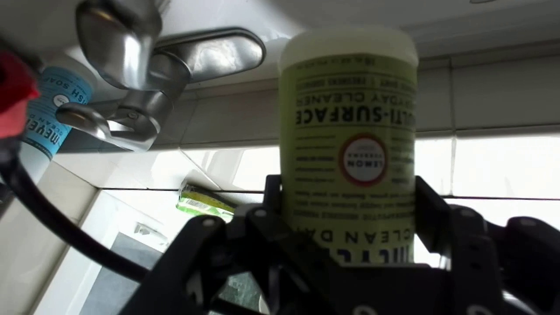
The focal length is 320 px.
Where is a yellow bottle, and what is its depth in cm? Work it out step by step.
Location: (350, 127)
Opposite edges: (279, 146), (414, 146)
Size in pixels = 414 - 279 = 135 px
Actual size ≈ 5.9 cm
Depth = focal length · actual size / size in pixels = 320 · 5.9 / 135 = 14.0 cm
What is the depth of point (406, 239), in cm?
13.3
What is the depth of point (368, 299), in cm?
7.3
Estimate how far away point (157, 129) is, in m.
0.355
